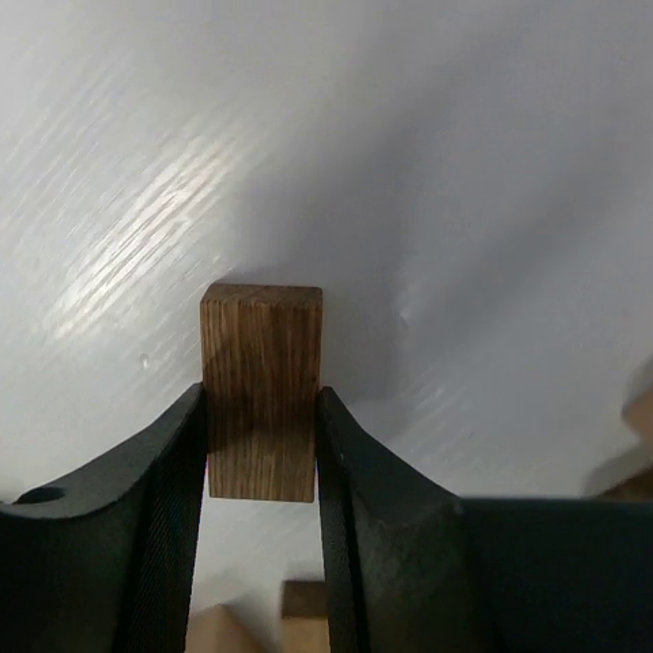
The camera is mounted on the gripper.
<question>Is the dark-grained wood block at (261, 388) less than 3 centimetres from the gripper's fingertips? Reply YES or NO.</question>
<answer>YES</answer>
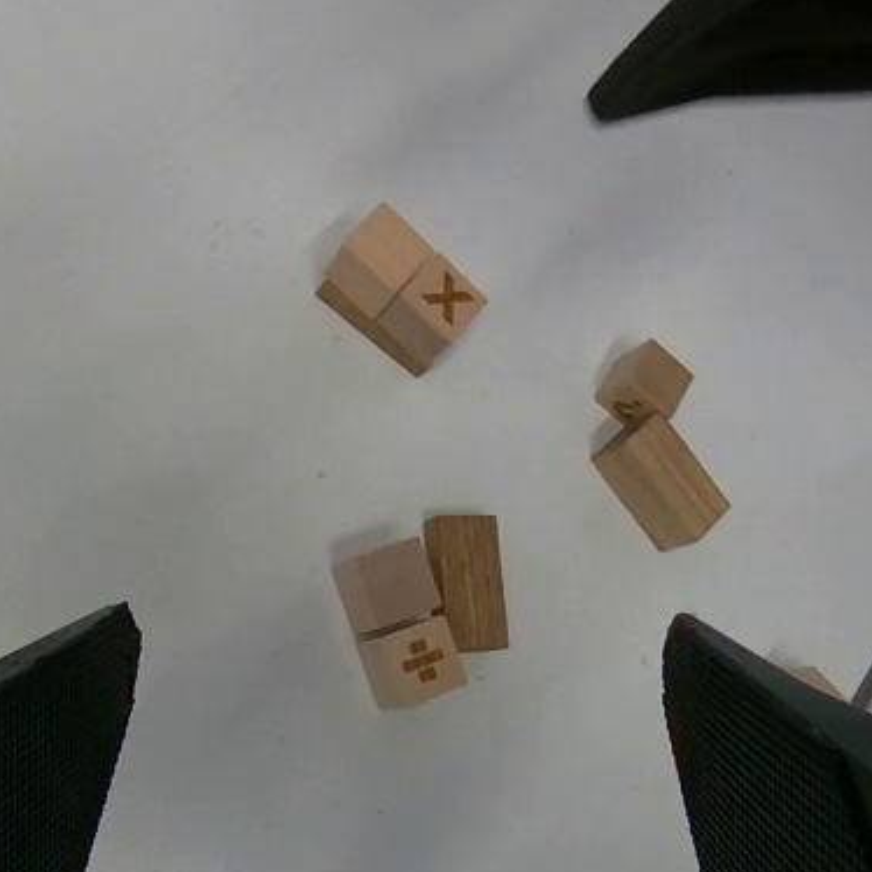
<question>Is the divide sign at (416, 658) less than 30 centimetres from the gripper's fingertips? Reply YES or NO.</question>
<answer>YES</answer>
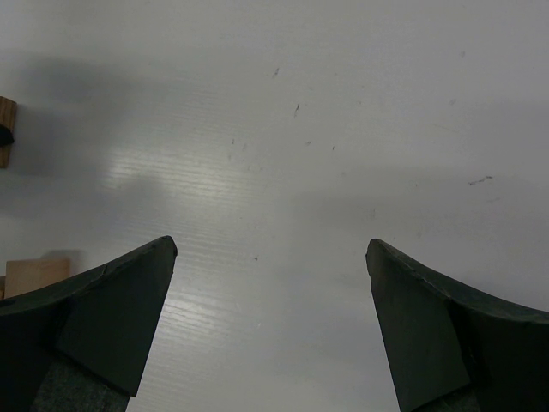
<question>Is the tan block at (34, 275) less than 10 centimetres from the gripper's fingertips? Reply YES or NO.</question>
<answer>NO</answer>
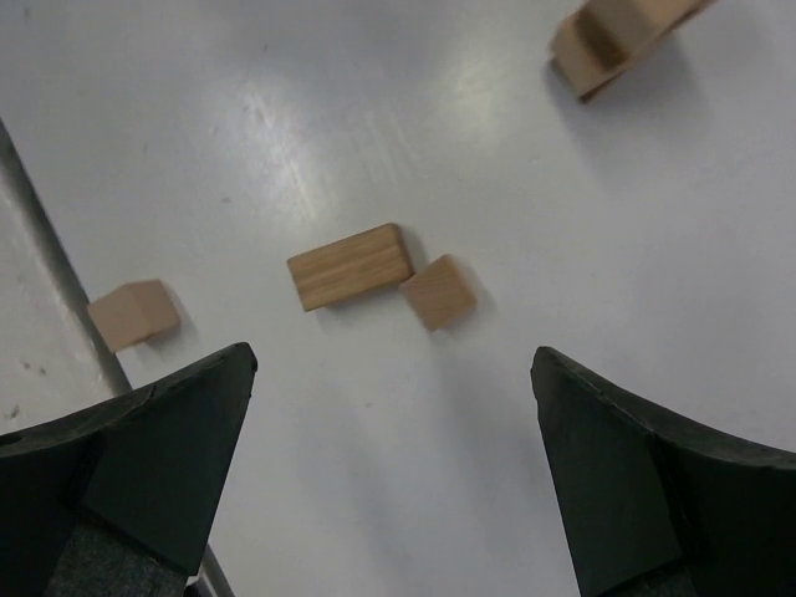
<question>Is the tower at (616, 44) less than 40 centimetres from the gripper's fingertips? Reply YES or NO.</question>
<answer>YES</answer>
